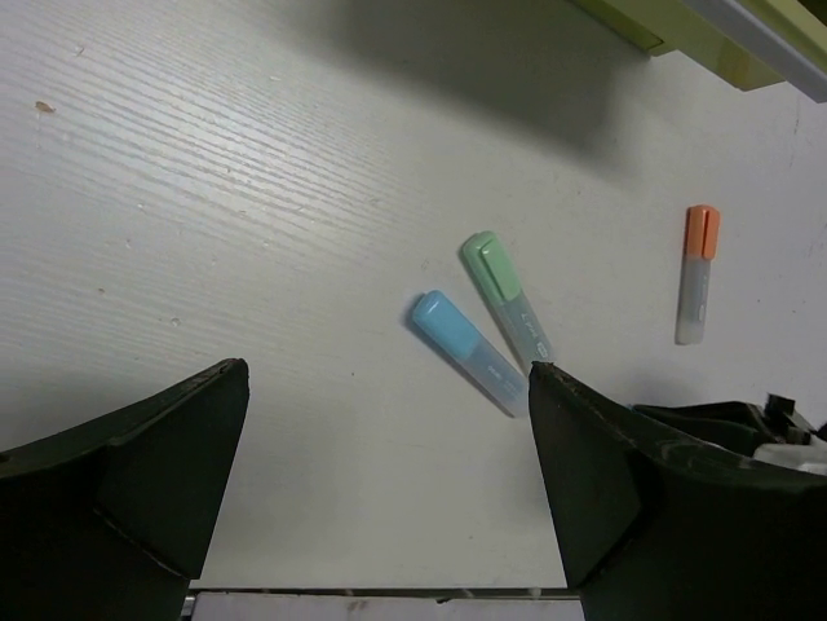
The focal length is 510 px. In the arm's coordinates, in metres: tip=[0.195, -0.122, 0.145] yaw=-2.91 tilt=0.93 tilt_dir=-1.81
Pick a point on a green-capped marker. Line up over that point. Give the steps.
Green-capped marker: at (507, 299)
Spot straight below the gripper: (260, 327)
Error right in the picture ~ 0.152 m
Error up in the picture ~ 0.011 m
Picture right, in the arm's axes = (cos(yaw), sin(yaw)) = (cos(-2.91), sin(-2.91)) = (-0.973, -0.230)
Picture up, in the arm's axes = (-sin(yaw), cos(yaw)) = (0.230, -0.973)
Move = error right * picture right + error up * picture up = 0.152 * (-0.973, -0.230) + 0.011 * (0.230, -0.973) = (-0.145, -0.046) m
Target = tip + move = (0.195, -0.122) + (-0.145, -0.046) = (0.050, -0.168) m
Distance to move = sqrt((-0.145)**2 + (-0.046)**2) = 0.152 m
Lined up to begin with (within 0.02 m)? 0.152 >= 0.02, so no
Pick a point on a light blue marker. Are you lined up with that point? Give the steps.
Light blue marker: at (463, 352)
Spot straight below the gripper: (260, 327)
Error right in the picture ~ 0.118 m
Error up in the picture ~ -0.020 m
Picture right, in the arm's axes = (cos(yaw), sin(yaw)) = (cos(-2.91), sin(-2.91)) = (-0.973, -0.230)
Picture up, in the arm's axes = (-sin(yaw), cos(yaw)) = (0.230, -0.973)
Move = error right * picture right + error up * picture up = 0.118 * (-0.973, -0.230) + (-0.020) * (0.230, -0.973) = (-0.119, -0.008) m
Target = tip + move = (0.195, -0.122) + (-0.119, -0.008) = (0.076, -0.130) m
Distance to move = sqrt((-0.119)**2 + (-0.008)**2) = 0.119 m
Lined up (within 0.02 m)? 0.119 >= 0.02, so no
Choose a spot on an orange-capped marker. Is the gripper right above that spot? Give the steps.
Orange-capped marker: at (698, 272)
Spot straight below the gripper: (260, 327)
Error right in the picture ~ 0.363 m
Error up in the picture ~ 0.029 m
Picture right, in the arm's axes = (cos(yaw), sin(yaw)) = (cos(-2.91), sin(-2.91)) = (-0.973, -0.230)
Picture up, in the arm's axes = (-sin(yaw), cos(yaw)) = (0.230, -0.973)
Move = error right * picture right + error up * picture up = 0.363 * (-0.973, -0.230) + 0.029 * (0.230, -0.973) = (-0.347, -0.112) m
Target = tip + move = (0.195, -0.122) + (-0.347, -0.112) = (-0.152, -0.234) m
Distance to move = sqrt((-0.347)**2 + (-0.112)**2) = 0.365 m
Lined up (within 0.02 m)? 0.365 >= 0.02, so no
